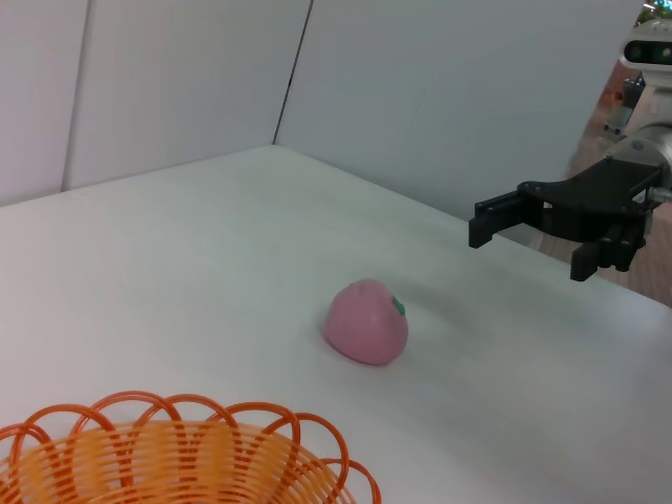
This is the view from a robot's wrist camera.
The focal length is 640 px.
What's the depth of the peach @ 365,323 in this frame?
Close to 0.430 meters.
What distance is the spot at pixel 108,206 from the camera at?
The spot at pixel 108,206 sits about 0.556 meters away.
What's the z-distance of the spot at pixel 284,204 from the camera?
0.686 meters from the camera.
the depth at the spot at pixel 177,133?
It's roughly 0.666 meters from the lens.
